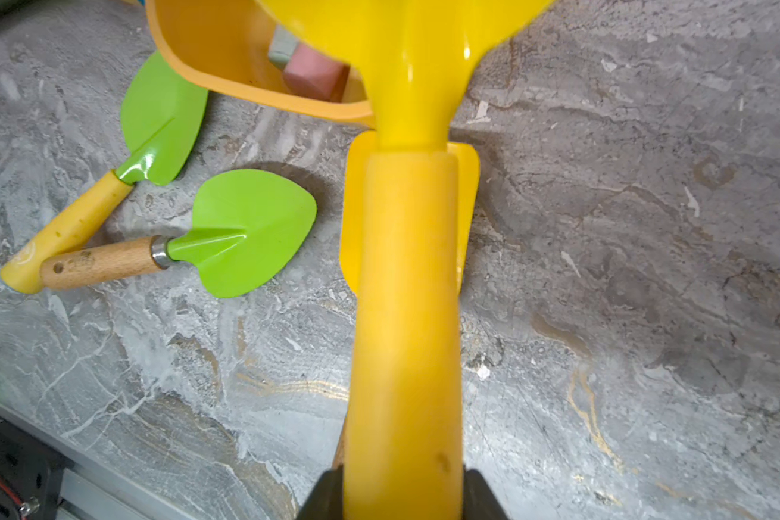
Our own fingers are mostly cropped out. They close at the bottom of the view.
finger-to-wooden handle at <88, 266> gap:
26.4 centimeters
